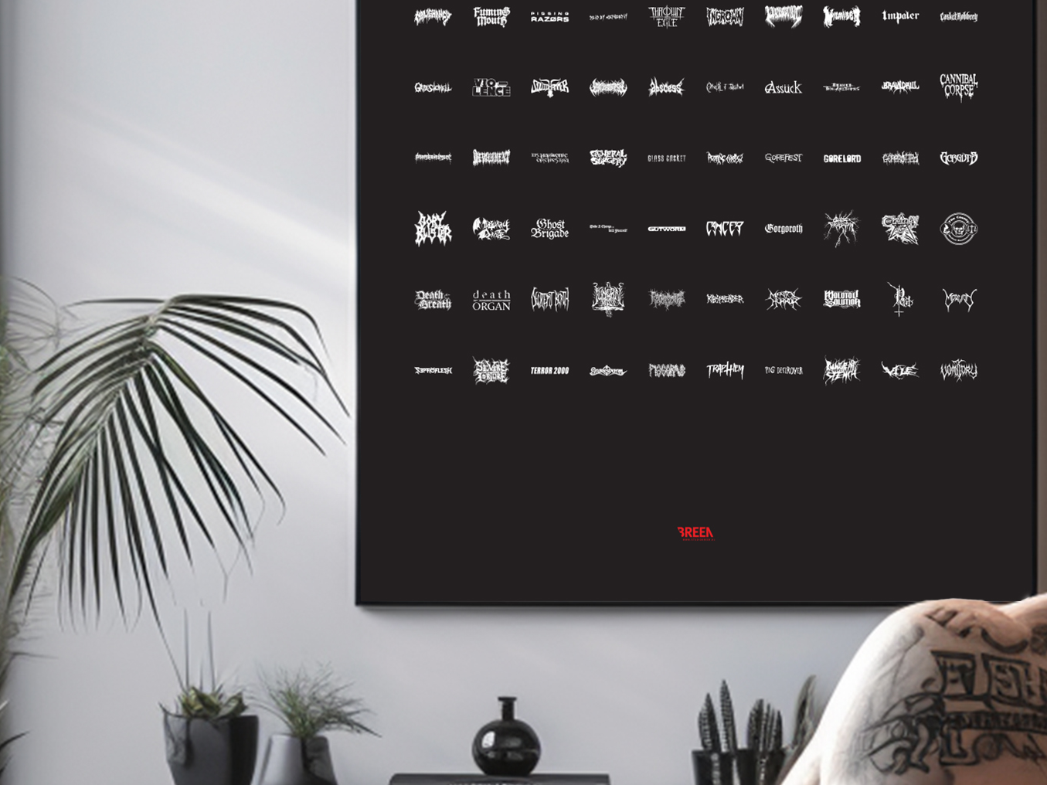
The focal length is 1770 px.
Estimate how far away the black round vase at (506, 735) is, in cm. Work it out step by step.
Opposite edges: (506, 694), (506, 777)
True size ~ 15.0 cm
Size in the image = 777 - 694 = 83 px
Distance from the camera = focal length * true size / size in the image = 1770 * 15.0 / 83 = 319.9 cm
